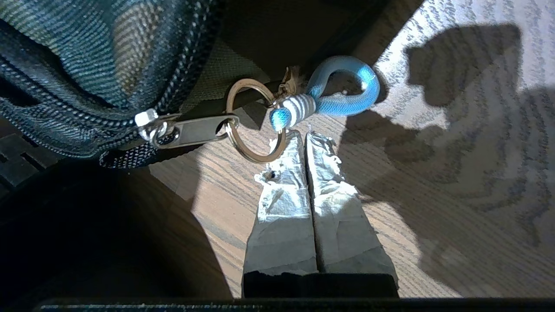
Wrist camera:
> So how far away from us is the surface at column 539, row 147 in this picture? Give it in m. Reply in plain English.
Along the camera's viewing axis, the surface at column 539, row 147 is 0.178m out.
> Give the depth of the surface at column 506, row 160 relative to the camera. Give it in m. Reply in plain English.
From the lens, the surface at column 506, row 160 is about 0.188m away.
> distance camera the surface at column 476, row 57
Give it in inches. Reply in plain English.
The surface at column 476, row 57 appears at a camera distance of 6.8in.
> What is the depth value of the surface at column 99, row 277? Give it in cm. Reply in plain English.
Relative to the camera, the surface at column 99, row 277 sits at a depth of 28.7cm.
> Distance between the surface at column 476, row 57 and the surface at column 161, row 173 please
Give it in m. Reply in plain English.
The real-world distance between the surface at column 476, row 57 and the surface at column 161, row 173 is approximately 0.314m.
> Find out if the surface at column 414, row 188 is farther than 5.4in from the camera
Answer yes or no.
Yes.
